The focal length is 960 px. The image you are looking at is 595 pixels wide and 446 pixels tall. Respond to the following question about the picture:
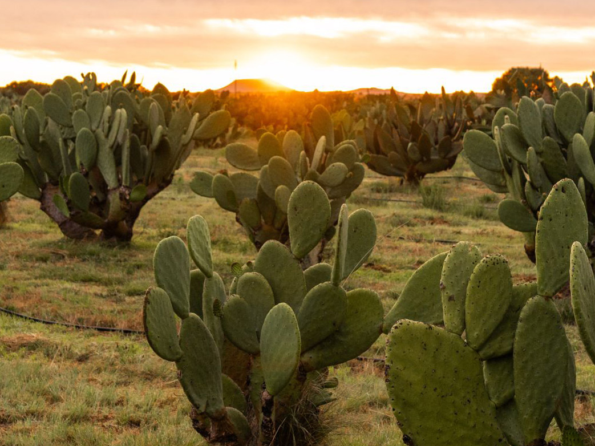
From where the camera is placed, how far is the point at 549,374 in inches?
110

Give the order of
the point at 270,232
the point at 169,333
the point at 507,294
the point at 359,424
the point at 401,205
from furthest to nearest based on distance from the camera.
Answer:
the point at 401,205 → the point at 270,232 → the point at 359,424 → the point at 169,333 → the point at 507,294

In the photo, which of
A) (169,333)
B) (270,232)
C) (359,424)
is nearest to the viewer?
(169,333)

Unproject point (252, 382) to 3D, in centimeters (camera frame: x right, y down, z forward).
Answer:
(-19, 68, 414)

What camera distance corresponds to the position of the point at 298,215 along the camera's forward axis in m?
4.73

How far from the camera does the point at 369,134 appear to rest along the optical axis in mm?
15069

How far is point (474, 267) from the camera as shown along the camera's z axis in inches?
118

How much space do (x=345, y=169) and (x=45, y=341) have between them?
3.13 meters

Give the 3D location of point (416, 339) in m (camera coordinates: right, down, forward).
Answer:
(0.36, 0.35, 2.94)

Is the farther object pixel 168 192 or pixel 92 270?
pixel 168 192

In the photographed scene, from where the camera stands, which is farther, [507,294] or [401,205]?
[401,205]

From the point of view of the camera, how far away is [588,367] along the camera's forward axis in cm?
558

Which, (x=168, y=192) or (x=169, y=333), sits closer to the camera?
(x=169, y=333)

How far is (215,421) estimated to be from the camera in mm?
3969

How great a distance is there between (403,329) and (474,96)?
21.1 meters

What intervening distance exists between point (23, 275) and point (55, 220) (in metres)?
1.35

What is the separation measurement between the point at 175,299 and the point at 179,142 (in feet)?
17.4

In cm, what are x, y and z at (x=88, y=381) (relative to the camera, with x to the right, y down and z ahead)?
(-108, 82, 501)

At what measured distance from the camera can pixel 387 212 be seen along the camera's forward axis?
38.0 ft

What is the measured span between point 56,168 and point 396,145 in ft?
21.2

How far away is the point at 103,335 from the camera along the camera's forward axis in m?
6.03

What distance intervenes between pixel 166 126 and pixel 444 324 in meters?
6.12

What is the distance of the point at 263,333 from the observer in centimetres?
374
